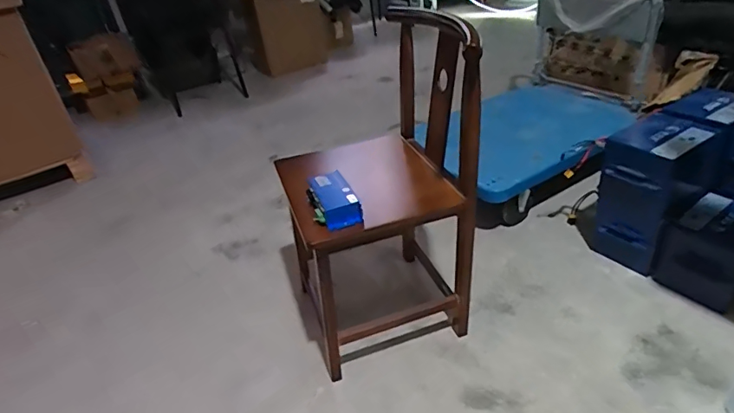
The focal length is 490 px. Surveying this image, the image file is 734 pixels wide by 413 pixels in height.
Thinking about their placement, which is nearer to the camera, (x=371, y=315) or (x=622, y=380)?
(x=622, y=380)

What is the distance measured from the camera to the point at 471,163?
1.01 meters

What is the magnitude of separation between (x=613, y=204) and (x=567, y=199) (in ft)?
1.25

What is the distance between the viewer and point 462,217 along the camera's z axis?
1.13 metres

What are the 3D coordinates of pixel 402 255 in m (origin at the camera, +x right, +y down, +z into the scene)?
(0.114, 0.157, 1.557)

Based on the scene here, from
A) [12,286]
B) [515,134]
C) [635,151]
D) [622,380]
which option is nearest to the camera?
[622,380]

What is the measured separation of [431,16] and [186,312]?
3.360 feet

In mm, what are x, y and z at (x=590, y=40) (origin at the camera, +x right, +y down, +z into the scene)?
(1060, -788, 2270)

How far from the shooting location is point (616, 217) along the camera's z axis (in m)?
1.35

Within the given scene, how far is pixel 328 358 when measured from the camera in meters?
1.15

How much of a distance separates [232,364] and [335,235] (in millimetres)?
559

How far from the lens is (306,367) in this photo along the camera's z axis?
1.24 metres

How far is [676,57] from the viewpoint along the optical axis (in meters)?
1.72

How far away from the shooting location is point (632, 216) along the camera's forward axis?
1313 millimetres

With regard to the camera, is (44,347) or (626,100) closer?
(44,347)

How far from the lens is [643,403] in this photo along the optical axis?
102.1cm

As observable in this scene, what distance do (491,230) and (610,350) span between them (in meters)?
0.58

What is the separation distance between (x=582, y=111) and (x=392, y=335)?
118.7cm

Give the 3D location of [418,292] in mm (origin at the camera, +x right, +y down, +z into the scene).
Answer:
(145, 241, 1376)

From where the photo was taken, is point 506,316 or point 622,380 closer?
point 622,380

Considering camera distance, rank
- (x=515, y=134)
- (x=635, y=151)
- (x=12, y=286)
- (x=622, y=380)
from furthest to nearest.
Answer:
(x=515, y=134) > (x=12, y=286) > (x=635, y=151) > (x=622, y=380)

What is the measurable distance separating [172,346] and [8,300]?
0.46 meters

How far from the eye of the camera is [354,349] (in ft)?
4.11
